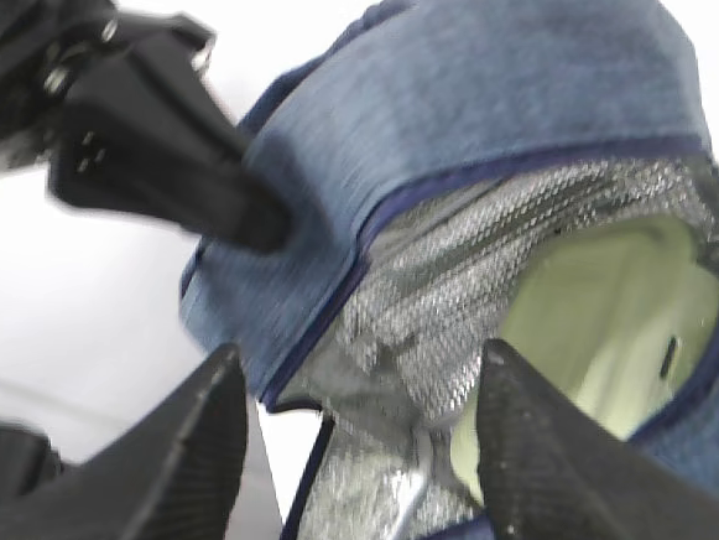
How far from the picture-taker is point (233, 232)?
0.581ft

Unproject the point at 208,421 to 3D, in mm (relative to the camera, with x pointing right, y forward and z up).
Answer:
(-23, 93, -23)

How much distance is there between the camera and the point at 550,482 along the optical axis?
0.263ft

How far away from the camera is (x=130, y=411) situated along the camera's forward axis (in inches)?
38.81

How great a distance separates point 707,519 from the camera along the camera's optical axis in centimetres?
6.5

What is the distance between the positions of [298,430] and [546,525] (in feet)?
1.40

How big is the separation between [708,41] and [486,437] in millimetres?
271

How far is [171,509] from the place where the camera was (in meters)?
0.08

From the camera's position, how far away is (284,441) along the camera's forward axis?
1.656 ft

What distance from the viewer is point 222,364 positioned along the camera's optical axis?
0.10 metres

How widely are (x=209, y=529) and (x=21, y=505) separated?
0.04 m

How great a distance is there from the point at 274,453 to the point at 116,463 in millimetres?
455

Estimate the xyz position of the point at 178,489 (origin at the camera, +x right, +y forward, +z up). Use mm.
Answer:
(-23, 80, -28)

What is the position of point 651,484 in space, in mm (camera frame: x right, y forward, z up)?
(35, 73, -25)

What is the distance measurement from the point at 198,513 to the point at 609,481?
57 mm

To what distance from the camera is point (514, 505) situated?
9.6cm

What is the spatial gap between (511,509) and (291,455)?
411 mm

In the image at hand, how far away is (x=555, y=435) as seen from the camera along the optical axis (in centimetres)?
8.4
